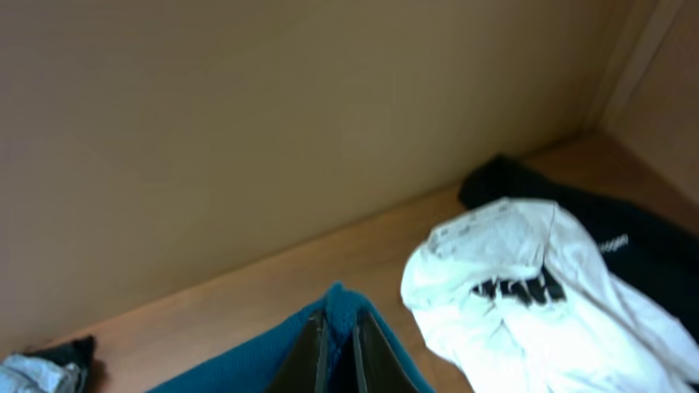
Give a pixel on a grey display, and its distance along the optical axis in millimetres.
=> I can't find the grey display in this picture.
